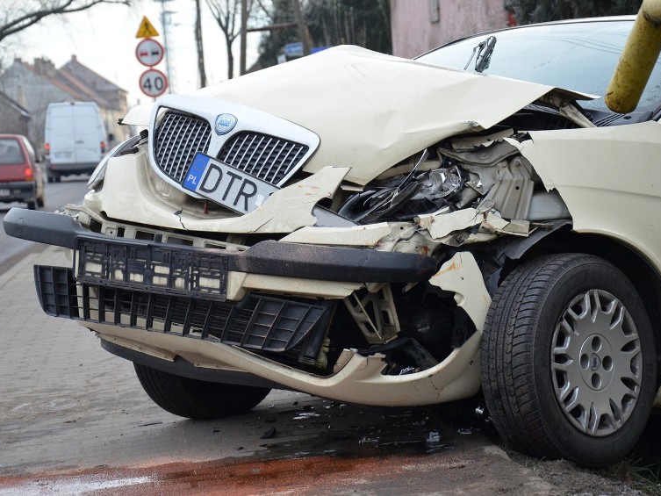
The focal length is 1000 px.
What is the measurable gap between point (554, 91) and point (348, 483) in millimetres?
1712

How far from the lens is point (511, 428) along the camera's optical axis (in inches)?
140

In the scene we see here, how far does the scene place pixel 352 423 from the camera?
473cm

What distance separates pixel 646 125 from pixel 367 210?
1166mm

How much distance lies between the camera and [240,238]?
370 cm

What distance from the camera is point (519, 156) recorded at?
3.72 meters

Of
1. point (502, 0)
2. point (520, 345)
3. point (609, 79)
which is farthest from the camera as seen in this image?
point (502, 0)

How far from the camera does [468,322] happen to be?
3.71 metres

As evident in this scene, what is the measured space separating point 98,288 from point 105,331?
20 centimetres

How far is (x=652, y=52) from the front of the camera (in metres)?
3.52

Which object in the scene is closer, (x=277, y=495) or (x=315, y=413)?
(x=277, y=495)

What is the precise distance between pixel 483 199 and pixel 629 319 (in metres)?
0.73

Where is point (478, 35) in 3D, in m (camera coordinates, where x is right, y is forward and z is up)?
(0.86, 5.81, 1.24)

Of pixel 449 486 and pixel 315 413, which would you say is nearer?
pixel 449 486

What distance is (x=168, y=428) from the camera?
4880 mm

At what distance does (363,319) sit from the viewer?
142 inches

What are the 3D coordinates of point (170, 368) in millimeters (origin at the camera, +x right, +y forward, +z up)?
(-662, 4145, -499)

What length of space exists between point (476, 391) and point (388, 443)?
0.67m

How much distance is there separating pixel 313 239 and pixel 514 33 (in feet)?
7.94

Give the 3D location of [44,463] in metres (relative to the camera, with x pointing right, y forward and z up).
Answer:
(-1.24, 4.35, -0.94)

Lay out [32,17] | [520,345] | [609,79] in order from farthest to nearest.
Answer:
1. [32,17]
2. [609,79]
3. [520,345]

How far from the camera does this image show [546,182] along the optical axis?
143 inches

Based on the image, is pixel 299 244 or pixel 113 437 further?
pixel 113 437
